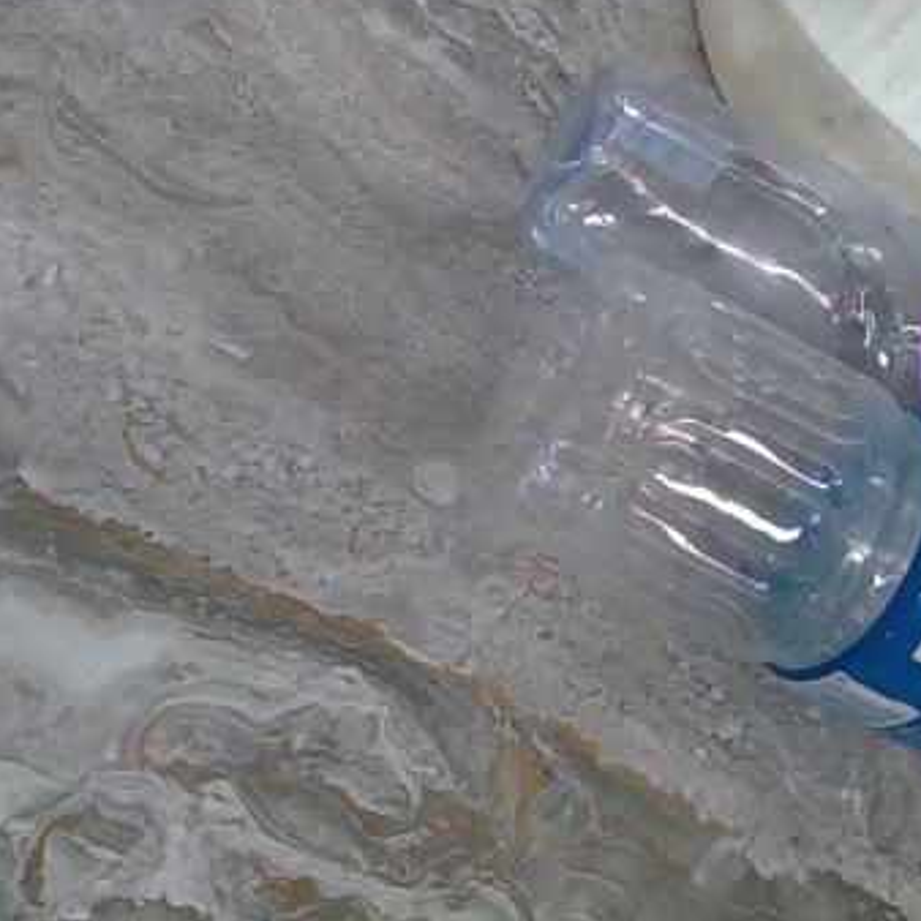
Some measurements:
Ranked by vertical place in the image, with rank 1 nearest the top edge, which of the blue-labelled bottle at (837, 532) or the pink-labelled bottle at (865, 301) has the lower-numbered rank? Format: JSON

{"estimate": "the pink-labelled bottle"}

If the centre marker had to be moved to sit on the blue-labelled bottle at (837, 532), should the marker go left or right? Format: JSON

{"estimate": "right"}

